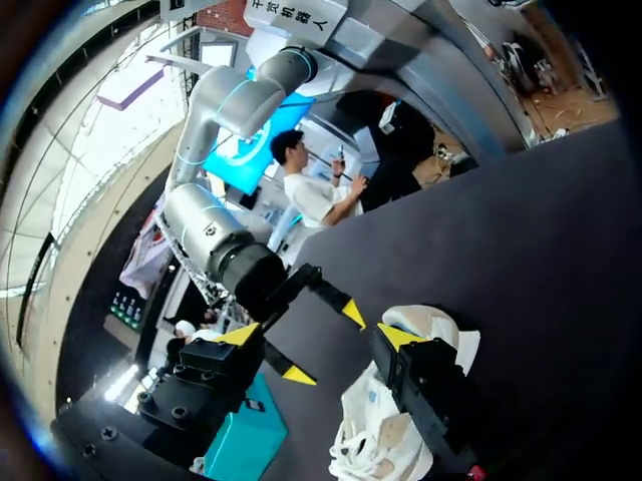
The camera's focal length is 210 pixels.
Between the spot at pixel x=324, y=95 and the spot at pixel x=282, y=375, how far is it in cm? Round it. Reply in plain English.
As the crow flies, the spot at pixel x=282, y=375 to the spot at pixel x=324, y=95 is 69 cm.
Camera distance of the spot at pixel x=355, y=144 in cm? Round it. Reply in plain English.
From where the picture was taken, the spot at pixel x=355, y=144 is about 165 cm away.
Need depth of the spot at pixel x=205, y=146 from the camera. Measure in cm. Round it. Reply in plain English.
Judging by eye, the spot at pixel x=205, y=146 is 43 cm from the camera.
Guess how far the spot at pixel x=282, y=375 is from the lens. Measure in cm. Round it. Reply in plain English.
The distance between the lens and the spot at pixel x=282, y=375 is 21 cm.
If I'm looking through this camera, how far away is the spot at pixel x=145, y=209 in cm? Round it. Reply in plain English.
The spot at pixel x=145, y=209 lies at roughly 429 cm from the camera.
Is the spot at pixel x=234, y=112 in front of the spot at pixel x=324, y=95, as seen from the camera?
yes
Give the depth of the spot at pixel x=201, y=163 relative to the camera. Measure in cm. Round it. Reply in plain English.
The depth of the spot at pixel x=201, y=163 is 49 cm.
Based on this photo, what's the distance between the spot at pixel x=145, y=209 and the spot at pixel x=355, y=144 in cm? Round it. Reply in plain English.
Straight-line distance, the spot at pixel x=145, y=209 to the spot at pixel x=355, y=144: 567 cm.
